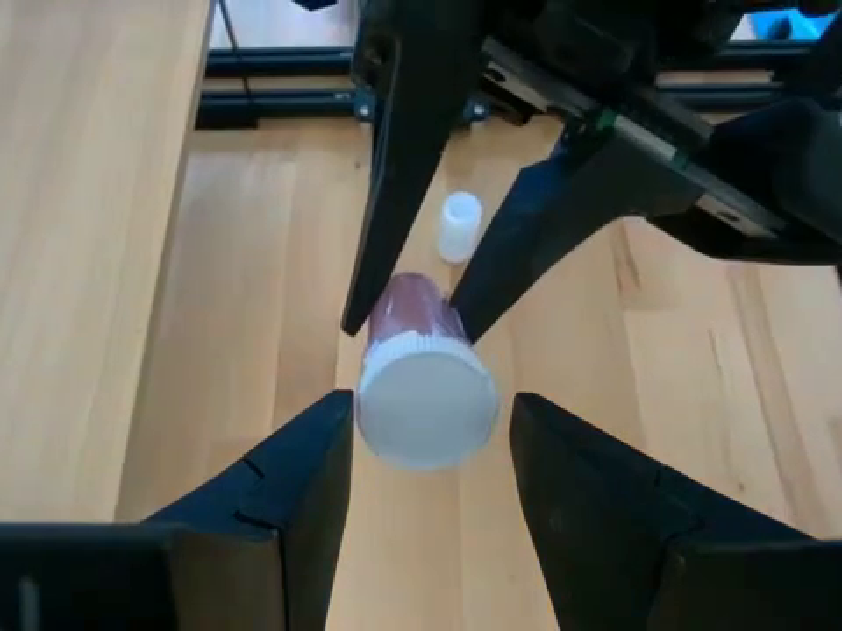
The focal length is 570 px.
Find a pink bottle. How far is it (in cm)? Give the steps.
Location: (427, 388)
Endpoints: (363, 371), (488, 371)
Span in pixels = 488 - 363 = 125 px
Actual span ≈ 2.3 cm
Depth = focal length · actual span / span in pixels = 570 · 2.3 / 125 = 10.5 cm
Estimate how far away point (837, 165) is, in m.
0.137
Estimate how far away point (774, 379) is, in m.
0.442
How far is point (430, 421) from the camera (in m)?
0.106
